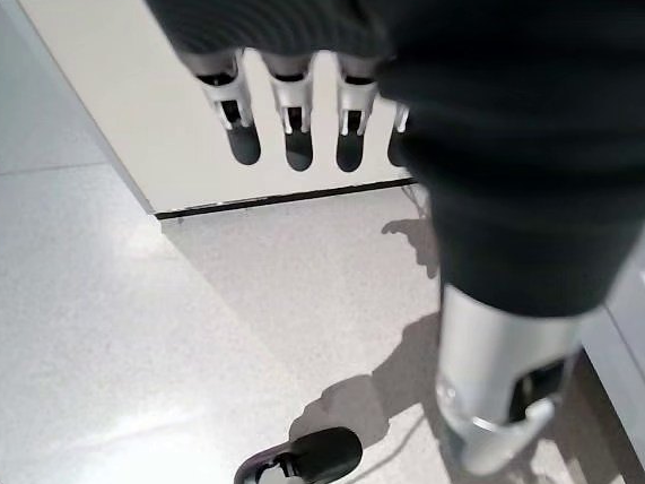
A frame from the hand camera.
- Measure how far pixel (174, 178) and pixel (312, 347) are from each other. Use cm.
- 37.9 centimeters
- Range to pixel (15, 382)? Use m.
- 0.535 meters
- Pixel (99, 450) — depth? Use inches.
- 19.7 inches
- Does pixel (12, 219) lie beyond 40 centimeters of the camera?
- Yes
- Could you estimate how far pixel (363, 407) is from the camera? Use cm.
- 55.9 centimeters
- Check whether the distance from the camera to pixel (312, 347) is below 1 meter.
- Yes
